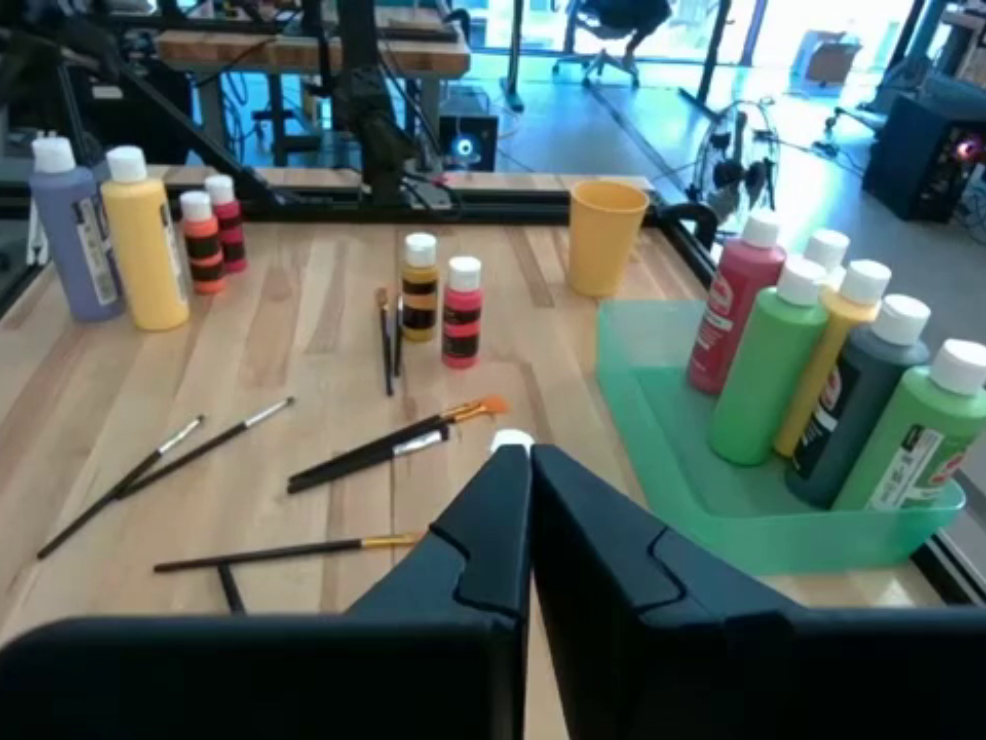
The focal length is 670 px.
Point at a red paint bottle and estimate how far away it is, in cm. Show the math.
Position in the image: (461, 342)
Opposite edges: (457, 367), (465, 258)
Span in pixels = sqrt((465 - 457)^2 + (367 - 258)^2) = 109 px
Actual span ≈ 9.8 cm
Depth = focal length * actual span / span in pixels = 670 * 9.8 / 109 = 60.2 cm
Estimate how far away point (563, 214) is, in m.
0.86
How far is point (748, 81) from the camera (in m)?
4.62
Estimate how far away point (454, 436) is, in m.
0.53
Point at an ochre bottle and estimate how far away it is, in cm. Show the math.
Position in the image: (420, 270)
Opposite edges: (420, 233), (420, 340)
Span in pixels = 340 - 233 = 107 px
Actual span ≈ 10.0 cm
Depth = focal length * actual span / span in pixels = 670 * 10.0 / 107 = 62.6 cm
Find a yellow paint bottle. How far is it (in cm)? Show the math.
Position in the image: (148, 260)
Opposite edges: (121, 146), (166, 328)
Span in pixels = sqrt((166 - 121)^2 + (328 - 146)^2) = 187 px
Actual span ≈ 16.1 cm
Depth = focal length * actual span / span in pixels = 670 * 16.1 / 187 = 57.7 cm
